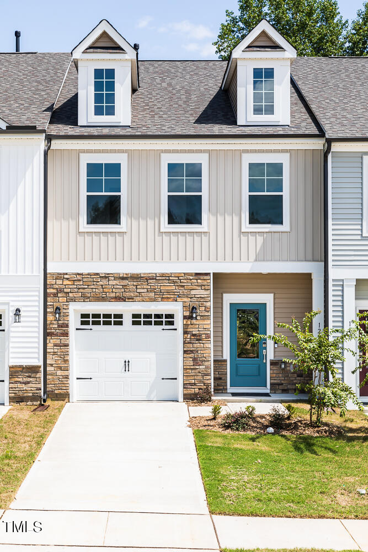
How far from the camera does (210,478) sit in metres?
6.80

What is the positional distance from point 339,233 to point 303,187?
135 centimetres

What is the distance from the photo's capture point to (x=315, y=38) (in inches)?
892

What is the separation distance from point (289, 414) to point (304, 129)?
6536mm

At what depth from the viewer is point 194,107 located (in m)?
12.4

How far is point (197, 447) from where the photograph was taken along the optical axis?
26.5 ft

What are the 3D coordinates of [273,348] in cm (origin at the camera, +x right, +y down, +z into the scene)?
(224, 182, 1212)

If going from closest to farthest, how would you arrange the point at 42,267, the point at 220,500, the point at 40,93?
the point at 220,500 < the point at 42,267 < the point at 40,93

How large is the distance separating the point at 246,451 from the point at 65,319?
17.1ft

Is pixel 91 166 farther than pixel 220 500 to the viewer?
Yes

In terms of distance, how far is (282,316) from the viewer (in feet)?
39.6

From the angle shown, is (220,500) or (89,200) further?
(89,200)

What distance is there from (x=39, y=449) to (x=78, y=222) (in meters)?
5.18

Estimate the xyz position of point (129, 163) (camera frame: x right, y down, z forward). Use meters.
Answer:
(-1.25, -2.60, 11.19)

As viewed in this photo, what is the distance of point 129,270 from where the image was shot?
11.2 m

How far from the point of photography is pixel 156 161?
1120 centimetres

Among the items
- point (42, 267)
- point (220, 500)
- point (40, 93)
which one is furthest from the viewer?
point (40, 93)

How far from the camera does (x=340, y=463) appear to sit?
7.46 metres

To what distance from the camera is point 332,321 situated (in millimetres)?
11086

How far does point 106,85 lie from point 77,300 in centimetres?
520

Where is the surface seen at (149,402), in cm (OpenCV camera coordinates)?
(-80, 291, 1117)

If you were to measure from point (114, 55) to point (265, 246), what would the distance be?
5787mm
